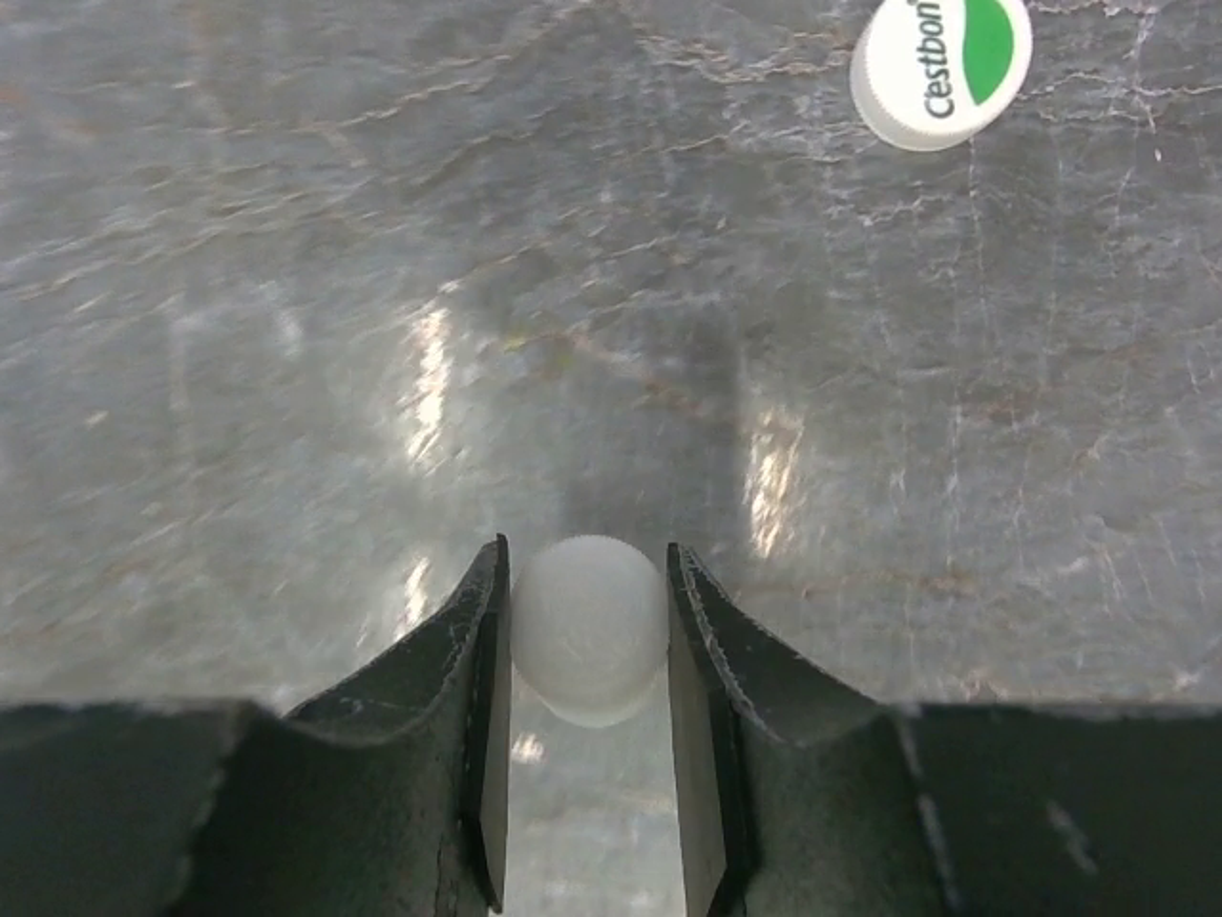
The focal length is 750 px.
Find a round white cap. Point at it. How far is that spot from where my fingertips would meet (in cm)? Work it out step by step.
Where the fingertips would meet: at (597, 564), depth: about 14.9 cm
Round white cap: at (940, 65), depth: about 14.5 cm
Ahead = object depth - fingertip depth = 14.5 - 14.9 = -0.4 cm
Right of the fingertips: about 6.7 cm
Down from the fingertips: about -9.8 cm
Straight-line distance = sqrt(ahead^2 + right^2 + down^2) = sqrt((-0.4)^2 + 6.7^2 + (-9.8)^2) = 11.9 cm
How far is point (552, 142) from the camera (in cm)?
16.4
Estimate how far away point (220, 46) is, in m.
0.167
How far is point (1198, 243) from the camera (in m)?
0.156
